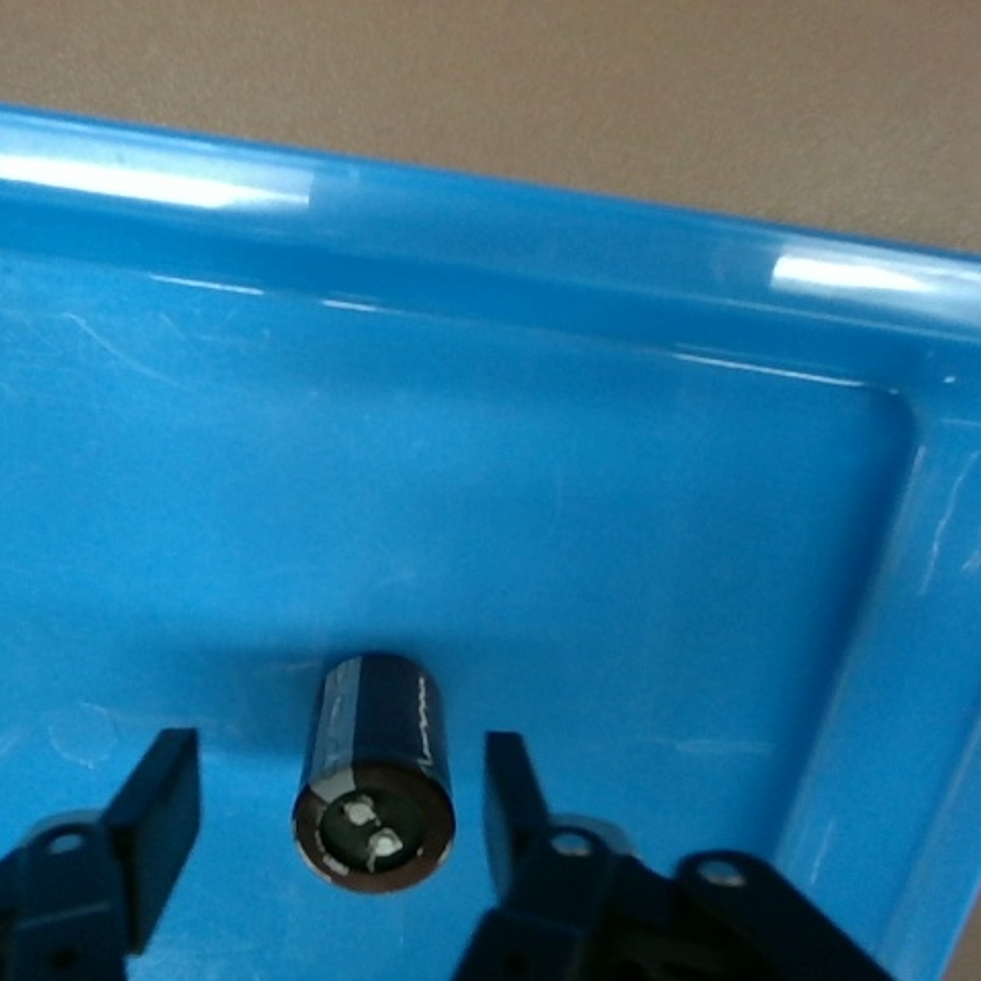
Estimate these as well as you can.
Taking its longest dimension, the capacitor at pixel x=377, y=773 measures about 0.05 meters.
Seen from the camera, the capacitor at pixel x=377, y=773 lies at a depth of 0.14 meters.
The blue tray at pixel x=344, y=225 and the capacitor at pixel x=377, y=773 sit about 0.09 meters from each other.
